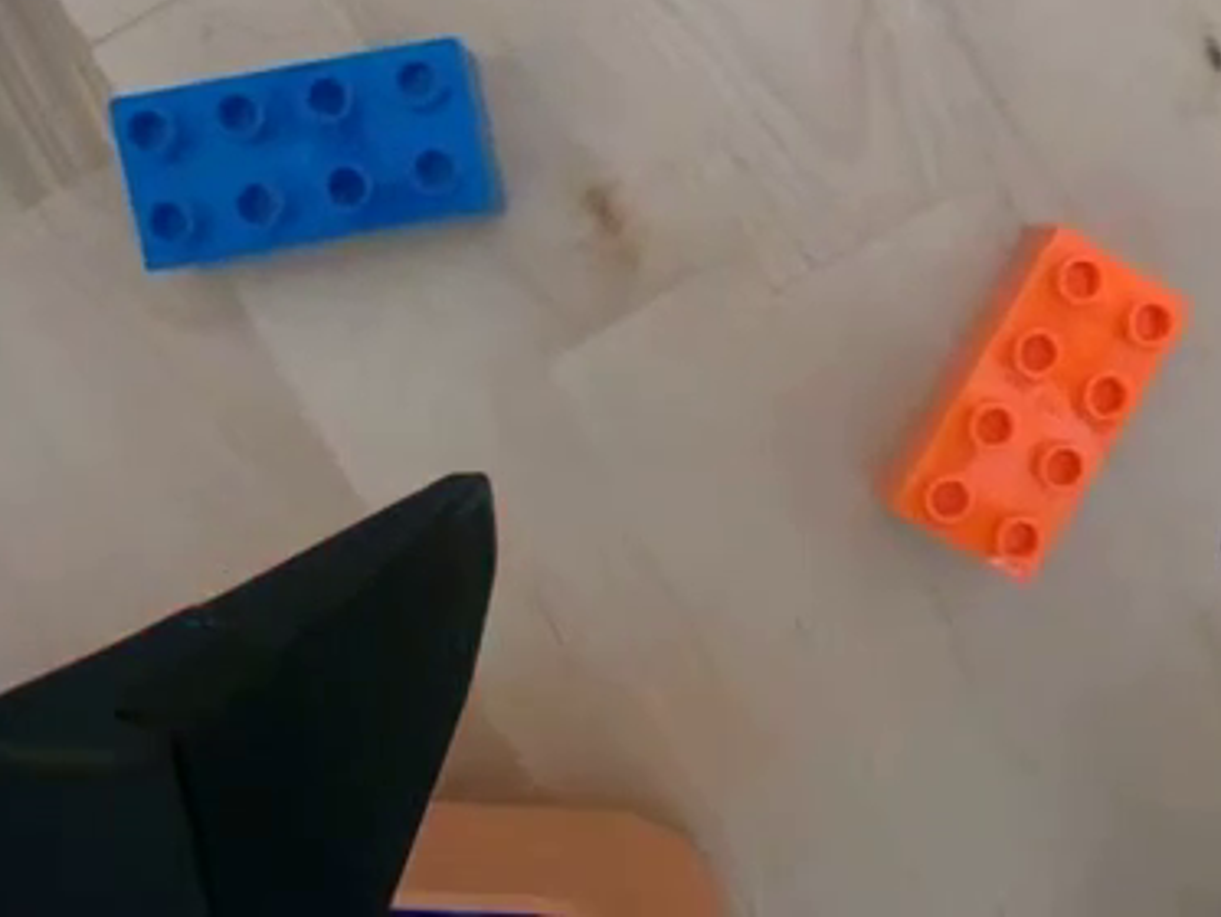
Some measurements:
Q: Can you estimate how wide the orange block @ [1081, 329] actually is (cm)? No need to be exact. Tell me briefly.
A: Approximately 3 cm.
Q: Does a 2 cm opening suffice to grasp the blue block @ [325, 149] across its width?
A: Nope
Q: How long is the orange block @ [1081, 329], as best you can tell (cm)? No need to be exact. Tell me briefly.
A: It's 6 cm long.
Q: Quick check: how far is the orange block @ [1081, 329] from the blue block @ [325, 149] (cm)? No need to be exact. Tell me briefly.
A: 14 cm
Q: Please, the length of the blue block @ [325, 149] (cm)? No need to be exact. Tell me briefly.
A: It measures roughly 6 cm.
